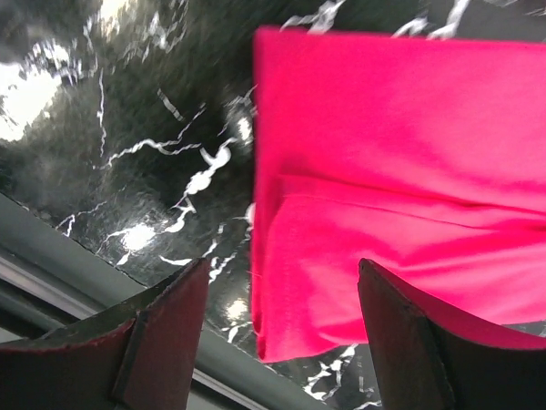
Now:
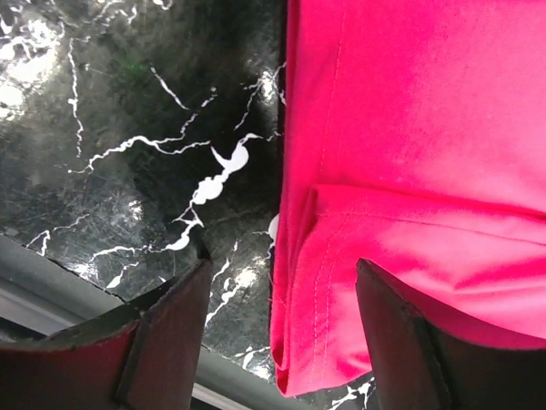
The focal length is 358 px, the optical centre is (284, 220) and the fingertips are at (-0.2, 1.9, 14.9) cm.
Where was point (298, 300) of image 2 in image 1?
[271, 271]
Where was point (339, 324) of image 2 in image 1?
[309, 297]
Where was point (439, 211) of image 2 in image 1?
[379, 198]
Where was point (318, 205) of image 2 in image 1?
[282, 191]
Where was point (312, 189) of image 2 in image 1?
[277, 178]
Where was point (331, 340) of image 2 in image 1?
[302, 310]
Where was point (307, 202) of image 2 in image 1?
[274, 190]
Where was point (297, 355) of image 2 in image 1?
[272, 321]
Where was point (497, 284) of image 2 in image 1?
[436, 261]
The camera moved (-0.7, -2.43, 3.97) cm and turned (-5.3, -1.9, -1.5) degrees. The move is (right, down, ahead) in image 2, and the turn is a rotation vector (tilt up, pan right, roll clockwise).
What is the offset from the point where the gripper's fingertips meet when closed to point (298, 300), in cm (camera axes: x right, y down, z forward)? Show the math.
Same point in image 1: (271, 271)
Lens distortion: small
Corrected for the turn = (271, 271) rotated by (5.3, 1.9, 1.5) degrees = (282, 237)
Disparity in y = 237 − 300 = -63 px
Pixels from centre = 237 − 220 = 17 px
Depth = (focal length × move down − pixels from centre × move ahead) / disparity = (358 × (-2.43) − 17 × 3.97) / (-63) = (-869.94 − 67.49) / (-63) = -937.43 / (-63) = 14.9 cm
Right of the camera = (x − centre x) × depth / focal length = (298 − 284) × 14.9 / 358 = 0.6 cm
Down from the camera = (y − centre y) × depth / focal length = (300 − 220) × 14.9 / 358 = 3.3 cm
Offset = (right, down, depth) − fingertips = (0.6, 3.3, 14.9) − (-0.2, 1.9, 14.9) = (0.8, 1.4, 0.0) cm
Between the fingers? yes
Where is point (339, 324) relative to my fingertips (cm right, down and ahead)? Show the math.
Same point in image 1: (309, 297)
Lens distortion: small
Corrected for the turn = (309, 297) rotated by (5.3, 1.9, 1.5) degrees = (319, 264)
Disparity in y = 264 − 324 = -60 px
Pixels from centre = 264 − 220 = 44 px
Depth = (focal length × move down − pixels from centre × move ahead) / disparity = (358 × (-2.43) − 44 × 3.97) / (-60) = (-869.94 − 174.68) / (-60) = -1044.62 / (-60) = 17.4 cm
Right of the camera = (x − centre x) × depth / focal length = (339 − 284) × 17.4 / 358 = 2.7 cm
Down from the camera = (y − centre y) × depth / focal length = (324 − 220) × 17.4 / 358 = 5.1 cm
Offset = (right, down, depth) − fingertips = (2.7, 5.1, 17.4) − (-0.2, 1.9, 14.9) = (2.9, 3.2, 2.5) cm
Between the fingers? no
